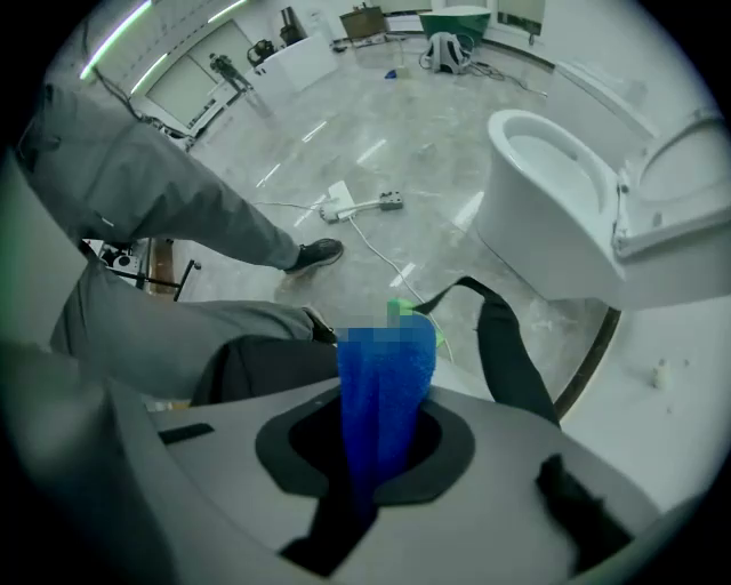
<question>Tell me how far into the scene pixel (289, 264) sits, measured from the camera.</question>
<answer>about 67 cm</answer>
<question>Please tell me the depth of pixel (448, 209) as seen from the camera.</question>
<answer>about 67 cm</answer>
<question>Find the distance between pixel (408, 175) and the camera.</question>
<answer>about 75 cm</answer>
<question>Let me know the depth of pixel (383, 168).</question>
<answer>about 79 cm</answer>
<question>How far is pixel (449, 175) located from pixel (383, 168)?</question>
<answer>about 34 cm</answer>
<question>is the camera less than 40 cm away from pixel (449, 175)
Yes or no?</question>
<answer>no</answer>
